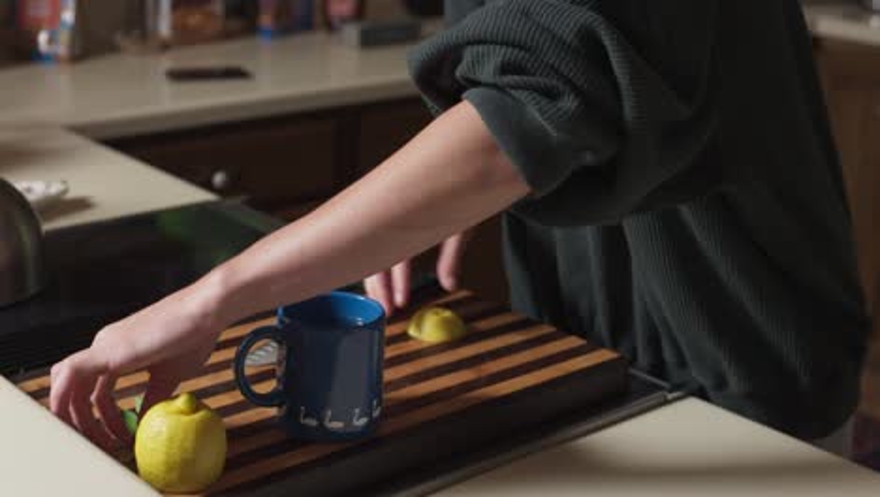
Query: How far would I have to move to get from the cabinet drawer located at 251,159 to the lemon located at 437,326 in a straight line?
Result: The distance separating the cabinet drawer located at 251,159 and the lemon located at 437,326 is roughly 1.03 meters.
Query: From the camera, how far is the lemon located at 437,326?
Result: In this image, the depth of the lemon located at 437,326 is roughly 1.76 meters.
